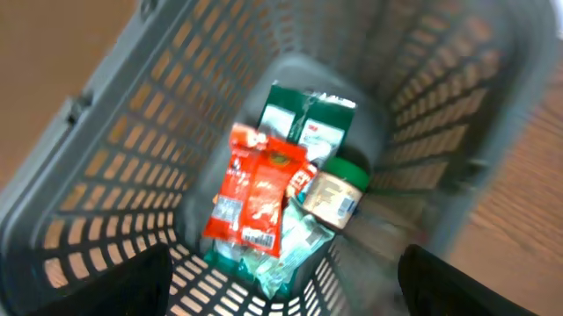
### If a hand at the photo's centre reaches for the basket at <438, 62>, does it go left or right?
right

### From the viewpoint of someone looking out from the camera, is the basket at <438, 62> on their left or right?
right

